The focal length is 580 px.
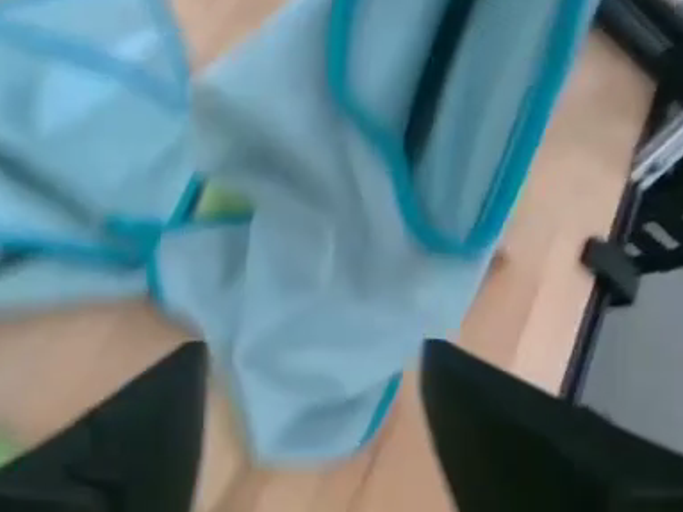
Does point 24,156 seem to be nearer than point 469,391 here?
No

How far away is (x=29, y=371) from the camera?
0.840ft

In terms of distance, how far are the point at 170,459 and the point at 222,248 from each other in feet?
0.78

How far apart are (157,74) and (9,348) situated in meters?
0.17

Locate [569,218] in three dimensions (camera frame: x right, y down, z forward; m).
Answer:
(0.170, -0.028, 0.463)

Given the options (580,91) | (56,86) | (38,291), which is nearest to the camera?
(38,291)

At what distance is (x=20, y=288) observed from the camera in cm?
23.5

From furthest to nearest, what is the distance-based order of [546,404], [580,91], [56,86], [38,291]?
[580,91], [56,86], [38,291], [546,404]

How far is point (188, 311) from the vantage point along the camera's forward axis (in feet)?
0.96

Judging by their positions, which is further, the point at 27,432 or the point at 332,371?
the point at 332,371

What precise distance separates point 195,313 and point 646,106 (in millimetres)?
453

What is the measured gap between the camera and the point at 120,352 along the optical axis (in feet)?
0.92

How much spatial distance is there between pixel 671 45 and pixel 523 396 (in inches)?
22.67

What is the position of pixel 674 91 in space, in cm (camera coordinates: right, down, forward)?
(29.2, -14.5, 55.3)

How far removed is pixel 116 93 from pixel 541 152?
0.32 m

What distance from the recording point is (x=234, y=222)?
310 mm

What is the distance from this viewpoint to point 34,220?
9.43 inches

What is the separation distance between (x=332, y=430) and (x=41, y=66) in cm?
24.3

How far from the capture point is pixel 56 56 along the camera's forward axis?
11.29 inches

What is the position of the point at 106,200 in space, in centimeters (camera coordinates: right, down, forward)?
(-11.7, -2.8, 27.4)

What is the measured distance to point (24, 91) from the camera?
0.885 feet

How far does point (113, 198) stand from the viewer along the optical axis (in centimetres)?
27.7

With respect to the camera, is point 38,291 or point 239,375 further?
point 239,375
